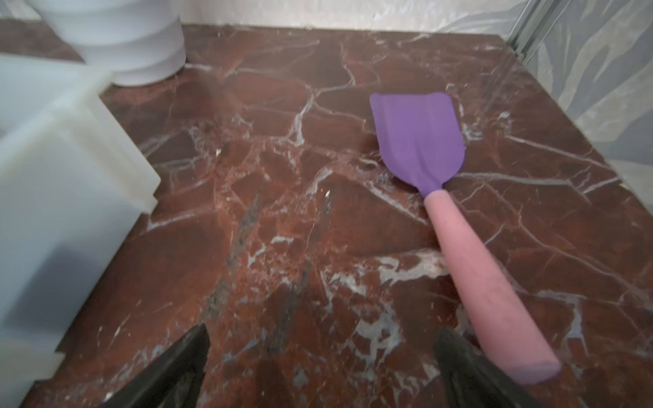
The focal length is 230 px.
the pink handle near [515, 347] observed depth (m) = 0.098
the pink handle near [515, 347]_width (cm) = 2.4
